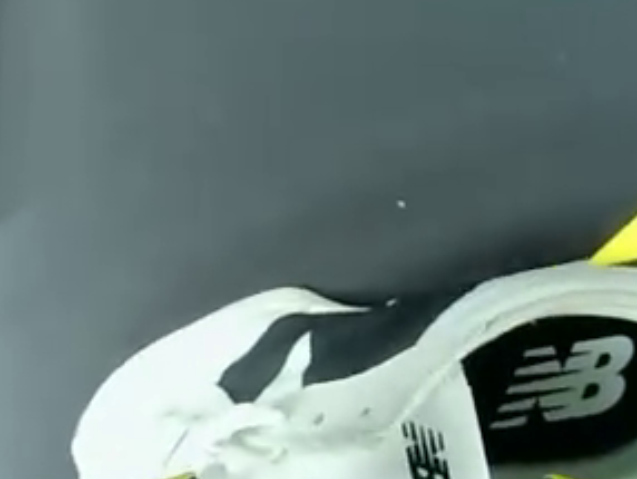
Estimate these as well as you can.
pixel column 292, row 228 distance from viewpoint:
229mm
camera distance pixel column 83, row 114 minus pixel column 629, row 442:
148mm
viewer distance to pixel column 540, row 377:
155mm
depth offset pixel column 250, row 159 relative to pixel column 506, row 203:
38mm
depth reading for pixel column 159, row 299:
247mm
